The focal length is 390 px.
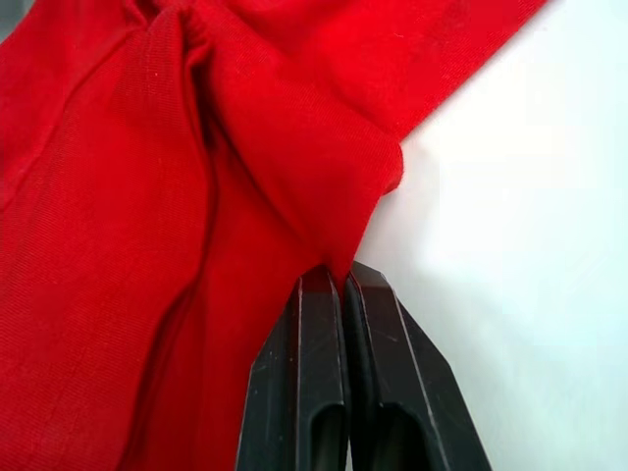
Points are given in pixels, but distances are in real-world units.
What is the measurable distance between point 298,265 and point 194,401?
0.041 metres

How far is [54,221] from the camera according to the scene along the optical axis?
4.37 inches

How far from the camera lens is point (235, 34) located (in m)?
0.109

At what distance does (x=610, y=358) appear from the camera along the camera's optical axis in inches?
3.13

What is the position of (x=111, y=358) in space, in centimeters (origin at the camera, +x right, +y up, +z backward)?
(-5.0, -3.1, -9.3)

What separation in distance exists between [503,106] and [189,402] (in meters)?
0.110

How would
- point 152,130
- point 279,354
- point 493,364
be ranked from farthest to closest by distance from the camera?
point 152,130 > point 493,364 > point 279,354

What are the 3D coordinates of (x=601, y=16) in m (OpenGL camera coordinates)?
(0.079, 0.060, -0.104)

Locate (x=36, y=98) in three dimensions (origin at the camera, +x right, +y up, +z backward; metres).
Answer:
(-0.102, 0.050, -0.139)

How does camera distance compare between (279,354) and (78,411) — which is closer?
(279,354)

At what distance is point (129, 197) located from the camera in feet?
0.355

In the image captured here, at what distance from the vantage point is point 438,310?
9.2cm

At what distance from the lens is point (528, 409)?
8.1 centimetres

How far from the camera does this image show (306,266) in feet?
0.318

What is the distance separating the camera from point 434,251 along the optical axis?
0.095 metres

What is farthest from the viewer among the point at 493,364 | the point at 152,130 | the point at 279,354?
the point at 152,130

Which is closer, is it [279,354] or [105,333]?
[279,354]

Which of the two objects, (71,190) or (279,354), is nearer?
(279,354)

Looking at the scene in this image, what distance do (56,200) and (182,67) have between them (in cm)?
5.5

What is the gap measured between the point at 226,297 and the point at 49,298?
49mm

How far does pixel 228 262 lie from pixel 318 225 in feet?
0.085

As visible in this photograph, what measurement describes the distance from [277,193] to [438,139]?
4.6 centimetres

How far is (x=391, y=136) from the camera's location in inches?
3.89
